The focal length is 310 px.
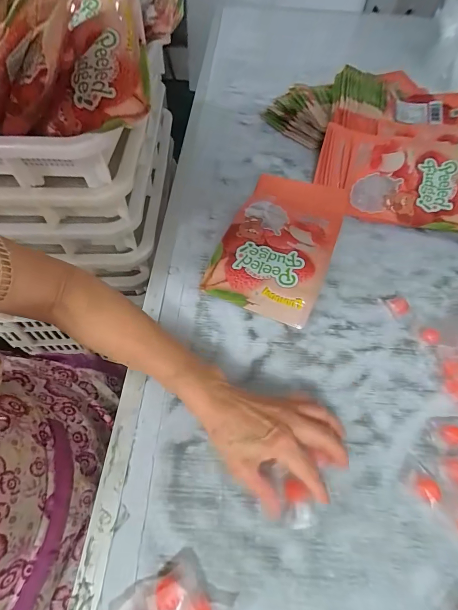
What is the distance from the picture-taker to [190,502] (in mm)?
312

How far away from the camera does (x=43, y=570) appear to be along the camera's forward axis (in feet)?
0.924

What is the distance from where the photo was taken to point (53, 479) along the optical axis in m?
0.305

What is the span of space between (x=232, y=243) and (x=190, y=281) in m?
0.084

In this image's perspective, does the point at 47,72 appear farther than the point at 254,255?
No

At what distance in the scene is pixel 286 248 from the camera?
0.462 meters

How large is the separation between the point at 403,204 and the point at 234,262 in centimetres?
31.0

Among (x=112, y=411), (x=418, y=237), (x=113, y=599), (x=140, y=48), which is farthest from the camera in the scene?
(x=418, y=237)

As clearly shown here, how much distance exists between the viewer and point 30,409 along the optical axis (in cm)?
32.9

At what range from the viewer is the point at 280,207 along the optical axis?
53.2cm

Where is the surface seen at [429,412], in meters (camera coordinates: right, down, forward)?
(0.234, 0.126, 0.367)

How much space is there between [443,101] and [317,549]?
0.834m

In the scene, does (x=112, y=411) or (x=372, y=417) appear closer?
(x=372, y=417)

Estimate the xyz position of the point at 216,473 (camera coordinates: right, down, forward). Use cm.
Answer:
(-1.3, 17.5, 32.5)

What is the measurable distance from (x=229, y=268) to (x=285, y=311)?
3.94 inches

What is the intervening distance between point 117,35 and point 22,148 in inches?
6.38

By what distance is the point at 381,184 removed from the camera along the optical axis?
0.530m

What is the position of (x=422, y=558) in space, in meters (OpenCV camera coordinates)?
(0.181, 0.237, 0.293)

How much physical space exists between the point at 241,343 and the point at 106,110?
0.302 meters

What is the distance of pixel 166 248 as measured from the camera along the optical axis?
51.0 centimetres

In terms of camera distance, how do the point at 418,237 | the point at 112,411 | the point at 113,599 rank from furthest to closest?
1. the point at 418,237
2. the point at 112,411
3. the point at 113,599

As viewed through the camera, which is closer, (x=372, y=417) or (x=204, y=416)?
(x=204, y=416)

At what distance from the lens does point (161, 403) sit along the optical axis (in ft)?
1.191
